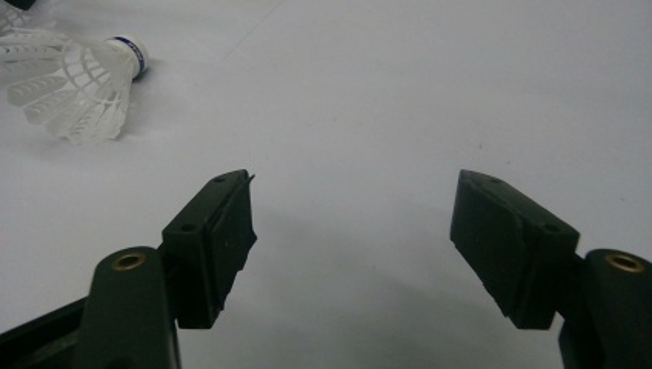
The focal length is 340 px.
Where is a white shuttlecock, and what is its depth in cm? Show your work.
Pixel: (73, 73)
Opposite edges: (68, 138), (75, 36)
Apparent span = sqrt((75 - 68)**2 + (138 - 36)**2) = 102 px
Actual span ~ 5.6 cm
Distance from the camera = focal length * actual span / apparent span = 340 * 5.6 / 102 = 18.7 cm
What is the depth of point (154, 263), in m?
0.061
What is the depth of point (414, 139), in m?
0.166
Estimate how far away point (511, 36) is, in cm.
21.4
